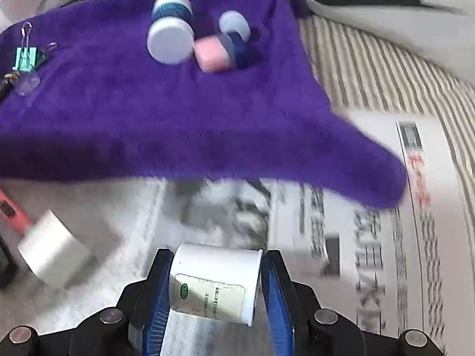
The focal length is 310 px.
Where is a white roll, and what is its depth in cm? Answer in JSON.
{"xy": [213, 282], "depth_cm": 10.1}
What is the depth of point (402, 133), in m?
0.166
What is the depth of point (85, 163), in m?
0.167
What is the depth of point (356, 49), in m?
0.235
